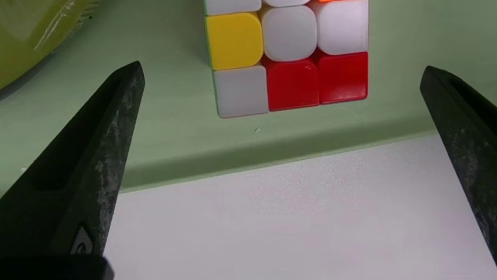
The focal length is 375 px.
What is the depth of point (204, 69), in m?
0.183
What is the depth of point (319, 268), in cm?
24.1
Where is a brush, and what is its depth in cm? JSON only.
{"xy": [27, 21], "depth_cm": 13.8}
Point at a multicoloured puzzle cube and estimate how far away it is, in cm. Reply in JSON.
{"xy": [288, 27], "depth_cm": 12.3}
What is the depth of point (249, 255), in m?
0.230
